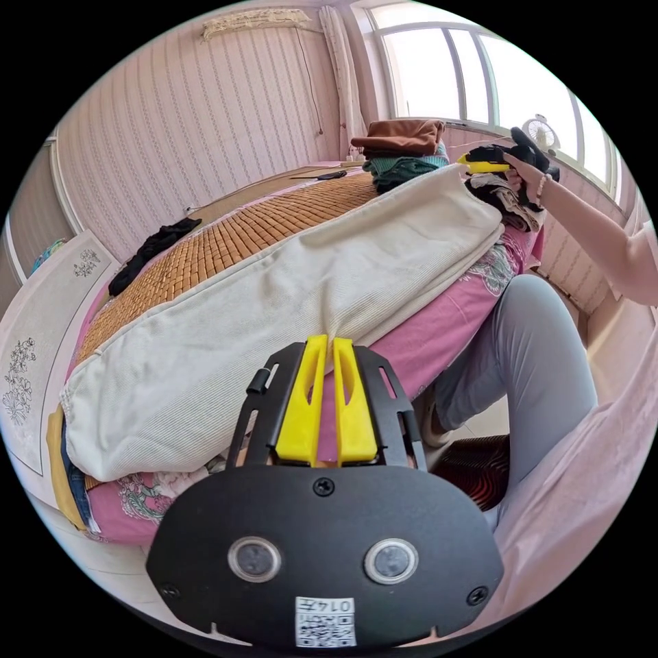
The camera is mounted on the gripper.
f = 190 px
> Point to the white pants.
(287, 295)
> What's the camera depth reading for the bamboo mat near (226, 238)? Report lengths in mm.
About 565 mm
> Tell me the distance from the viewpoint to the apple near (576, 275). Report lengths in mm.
I don't see the apple anywhere in the frame.
> Guess how far the bed near (439, 330) is from the lens. Report lengths in mm.
About 246 mm
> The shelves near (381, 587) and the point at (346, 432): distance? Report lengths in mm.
I can't find the shelves in this picture.
